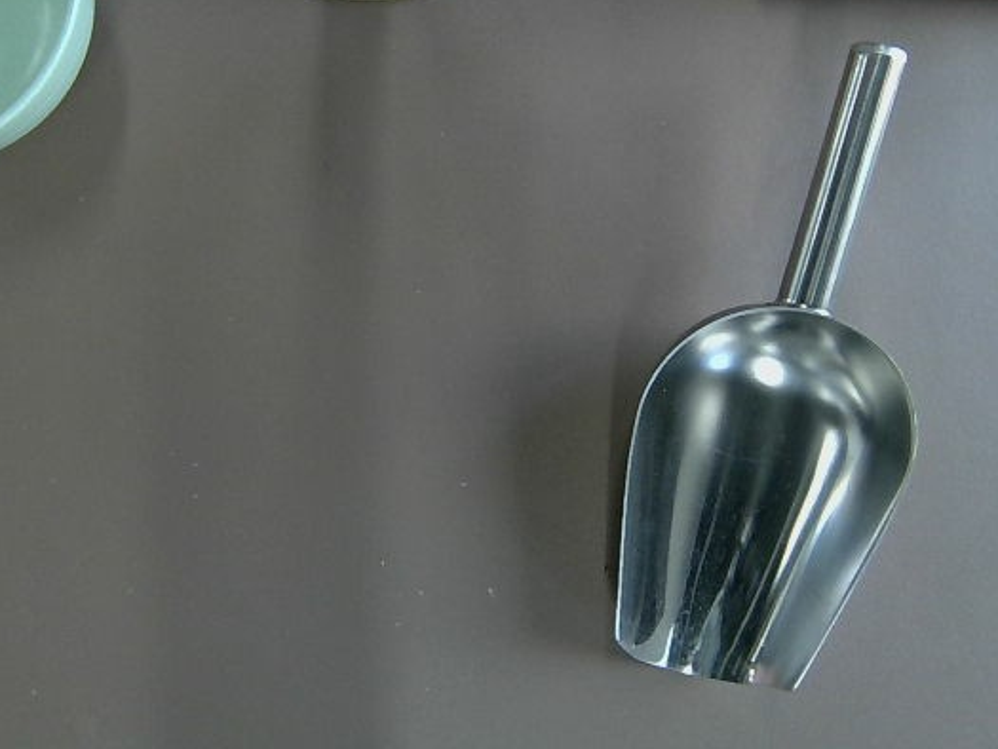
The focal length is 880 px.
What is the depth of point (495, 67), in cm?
35.6
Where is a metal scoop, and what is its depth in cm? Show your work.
Location: (765, 502)
Edge pixels: (695, 327), (911, 406)
Span in the image = sqrt((911 - 695)^2 + (406 - 327)^2) = 230 px
Actual span ≈ 7.8 cm
Distance = focal length * actual span / span in the image = 880 * 7.8 / 230 = 29.8 cm
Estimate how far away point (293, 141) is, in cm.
35.4
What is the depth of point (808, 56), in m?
0.357
